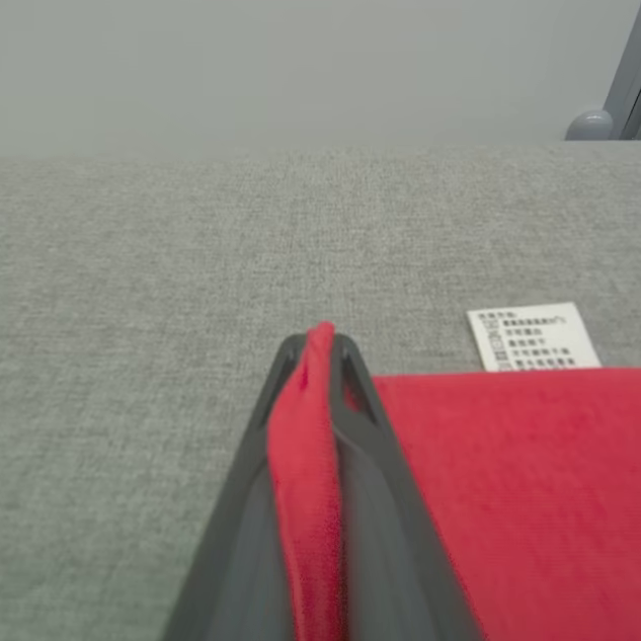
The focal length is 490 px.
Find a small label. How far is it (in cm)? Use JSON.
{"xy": [532, 337], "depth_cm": 11.8}
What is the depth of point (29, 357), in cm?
12.1
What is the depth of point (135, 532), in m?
0.090
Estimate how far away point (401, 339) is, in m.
0.120
